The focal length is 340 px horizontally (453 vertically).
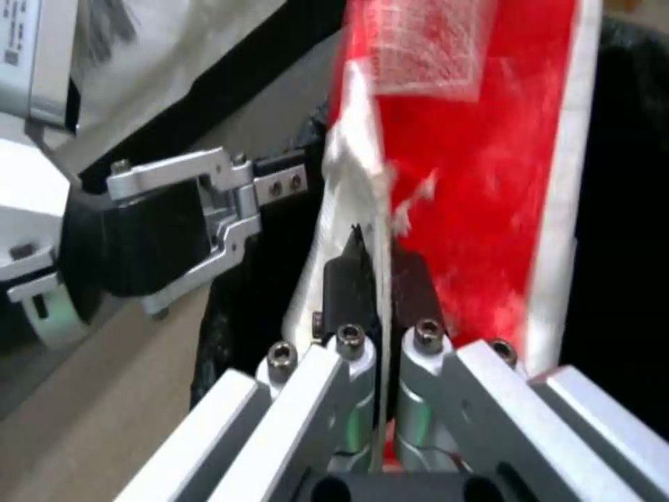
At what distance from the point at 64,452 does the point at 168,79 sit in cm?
50.2

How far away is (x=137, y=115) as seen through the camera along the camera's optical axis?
1.775 ft

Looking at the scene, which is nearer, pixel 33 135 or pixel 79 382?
pixel 33 135

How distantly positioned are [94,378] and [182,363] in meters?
0.185

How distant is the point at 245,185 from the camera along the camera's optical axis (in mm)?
149

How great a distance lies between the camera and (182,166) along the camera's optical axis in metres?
0.126

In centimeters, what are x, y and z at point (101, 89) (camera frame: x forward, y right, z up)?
(47.8, -33.2, 17.4)

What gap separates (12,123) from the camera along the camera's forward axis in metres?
0.125

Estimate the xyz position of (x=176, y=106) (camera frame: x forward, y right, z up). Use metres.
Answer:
(0.616, -0.289, 0.200)

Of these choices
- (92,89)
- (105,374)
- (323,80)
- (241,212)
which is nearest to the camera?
(241,212)

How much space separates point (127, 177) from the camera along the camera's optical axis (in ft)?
0.380

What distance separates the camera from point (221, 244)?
0.142 meters

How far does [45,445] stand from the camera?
585mm

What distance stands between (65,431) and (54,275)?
651 mm

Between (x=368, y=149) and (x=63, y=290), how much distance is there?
11.2cm

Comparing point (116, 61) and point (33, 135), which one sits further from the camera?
point (116, 61)

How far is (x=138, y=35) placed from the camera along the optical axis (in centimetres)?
48.5

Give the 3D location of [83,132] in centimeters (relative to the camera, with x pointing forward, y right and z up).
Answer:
(48.6, -36.3, 13.0)

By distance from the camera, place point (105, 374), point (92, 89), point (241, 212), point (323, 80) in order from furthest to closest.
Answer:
point (323, 80) > point (105, 374) > point (92, 89) > point (241, 212)

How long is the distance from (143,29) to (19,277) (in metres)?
0.482

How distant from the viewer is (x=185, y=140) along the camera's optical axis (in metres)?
0.663

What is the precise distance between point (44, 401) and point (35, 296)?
0.715 metres

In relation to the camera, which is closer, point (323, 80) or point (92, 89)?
point (92, 89)
